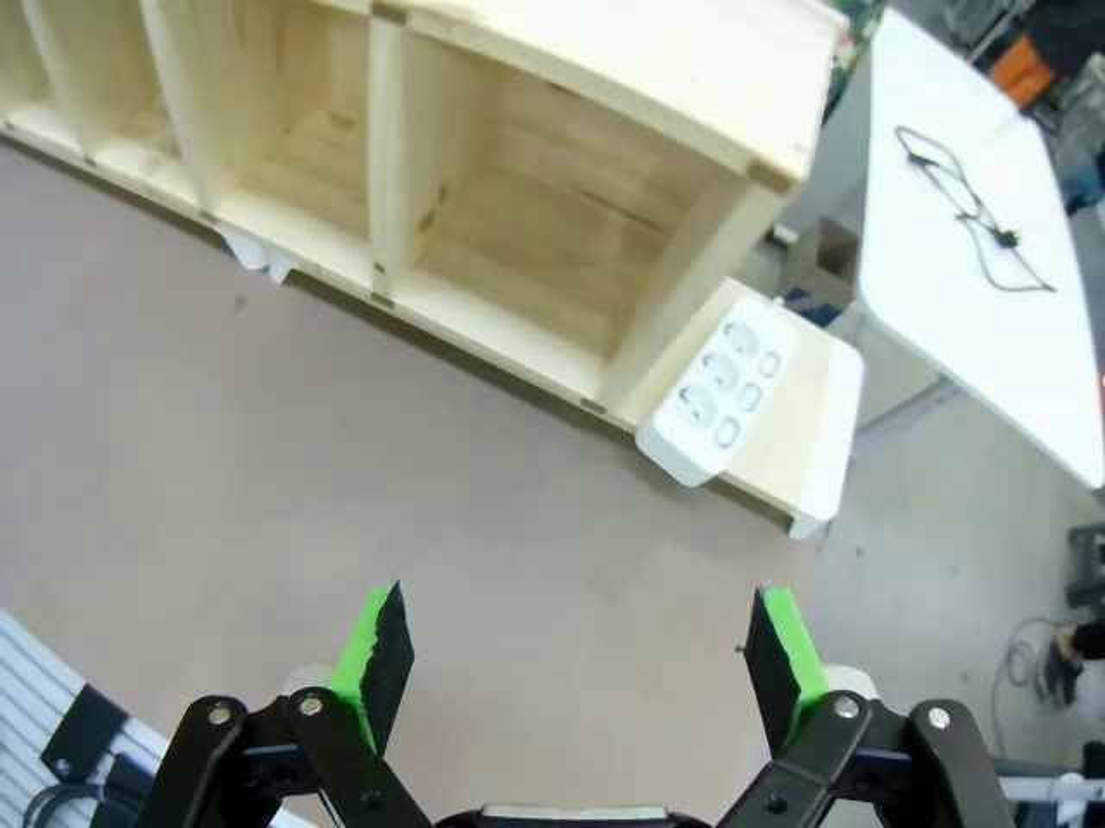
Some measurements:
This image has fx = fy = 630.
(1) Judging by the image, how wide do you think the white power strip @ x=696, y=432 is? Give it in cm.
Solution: 7.2 centimetres.
